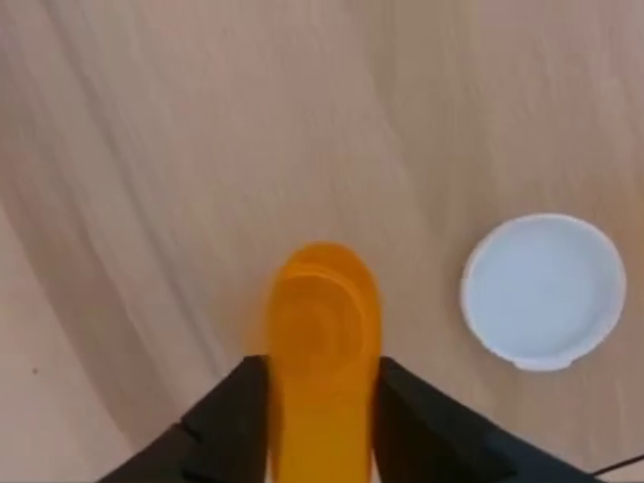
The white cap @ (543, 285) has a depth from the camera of 15.4 cm.
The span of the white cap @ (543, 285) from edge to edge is 4.8 cm.
